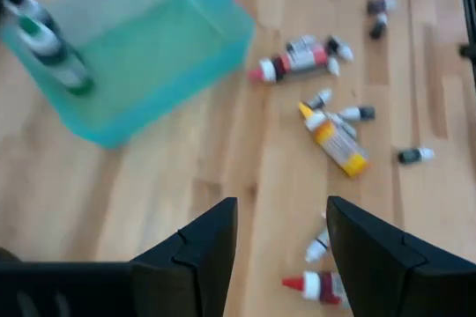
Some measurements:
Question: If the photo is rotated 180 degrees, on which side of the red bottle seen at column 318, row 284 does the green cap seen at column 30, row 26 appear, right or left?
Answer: Right.

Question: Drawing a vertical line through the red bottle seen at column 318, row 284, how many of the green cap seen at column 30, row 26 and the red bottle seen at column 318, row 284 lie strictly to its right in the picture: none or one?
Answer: None.

